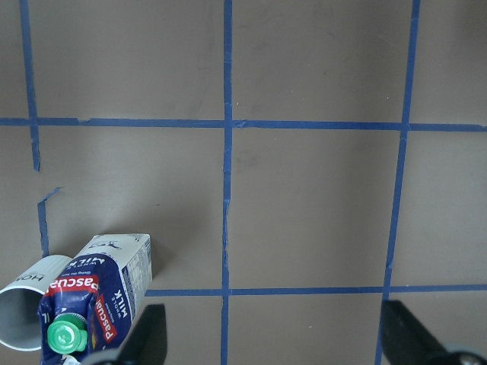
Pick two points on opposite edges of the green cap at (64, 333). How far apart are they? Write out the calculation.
Physical span ~ 3.1 cm
Opposite edges: (47, 337), (84, 330)
Span in pixels = sqrt((84 - 47)**2 + (337 - 330)**2) = 38 px
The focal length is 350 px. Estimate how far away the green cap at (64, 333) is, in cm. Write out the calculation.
Depth = focal length * physical span / span in pixels = 350 * 3.1 / 38 = 28.6 cm
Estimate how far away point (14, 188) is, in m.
0.455
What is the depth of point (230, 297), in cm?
50.4
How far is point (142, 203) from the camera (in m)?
0.469
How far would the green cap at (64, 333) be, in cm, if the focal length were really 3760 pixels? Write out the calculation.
Depth = focal length * physical span / span in pixels = 3760 * 3.1 / 38 = 306.7 cm
